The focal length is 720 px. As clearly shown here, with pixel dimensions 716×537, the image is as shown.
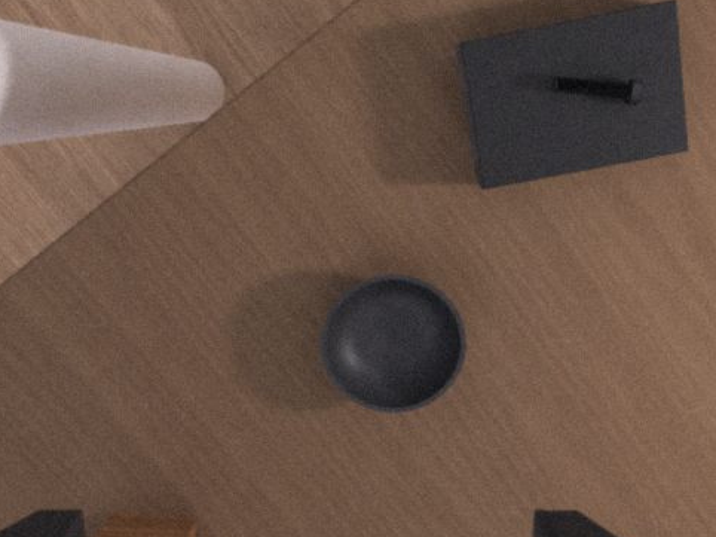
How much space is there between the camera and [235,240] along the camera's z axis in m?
0.427

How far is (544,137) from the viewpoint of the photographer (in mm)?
382

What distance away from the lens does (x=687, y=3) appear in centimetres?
39.0

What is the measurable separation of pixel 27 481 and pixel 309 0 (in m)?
0.833

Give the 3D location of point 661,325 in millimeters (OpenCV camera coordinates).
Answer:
(183, 34, 430)

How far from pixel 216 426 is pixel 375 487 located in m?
0.108

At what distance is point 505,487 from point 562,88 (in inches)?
9.77

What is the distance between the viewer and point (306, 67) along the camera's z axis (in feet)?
1.326

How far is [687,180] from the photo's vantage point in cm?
41.1

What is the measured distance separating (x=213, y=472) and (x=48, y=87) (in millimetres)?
302

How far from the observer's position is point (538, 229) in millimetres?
420

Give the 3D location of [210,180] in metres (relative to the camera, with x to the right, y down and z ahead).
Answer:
(-0.085, -0.050, 0.420)

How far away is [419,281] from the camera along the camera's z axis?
0.404 metres

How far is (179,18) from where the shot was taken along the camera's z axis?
1.102 metres
